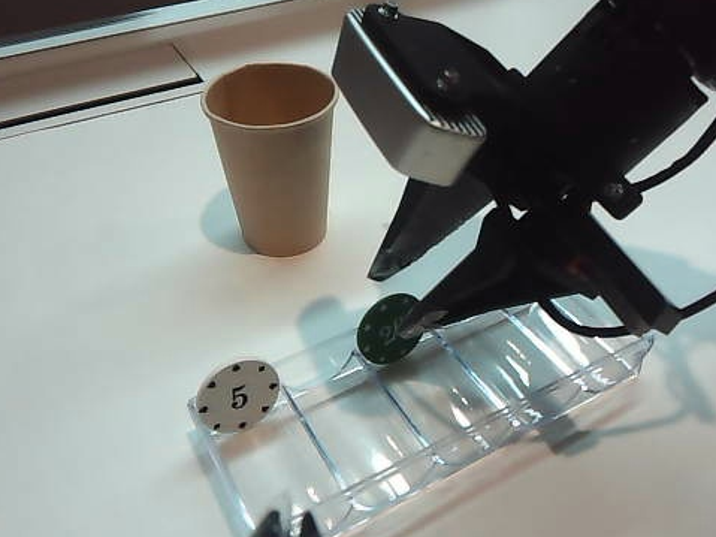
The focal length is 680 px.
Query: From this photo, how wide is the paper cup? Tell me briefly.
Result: The true width of the paper cup is 5.9 cm.
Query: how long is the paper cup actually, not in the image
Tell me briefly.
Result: At its longest, the paper cup measures roughly 11.2 cm.
